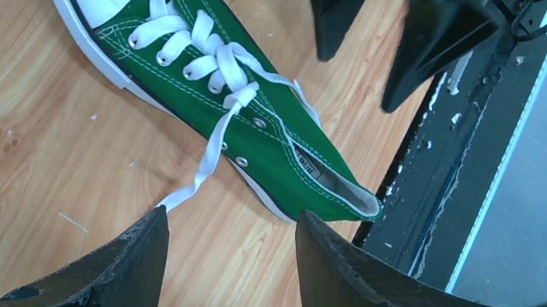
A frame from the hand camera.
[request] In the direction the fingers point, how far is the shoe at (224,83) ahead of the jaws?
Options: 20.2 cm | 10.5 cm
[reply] 10.5 cm
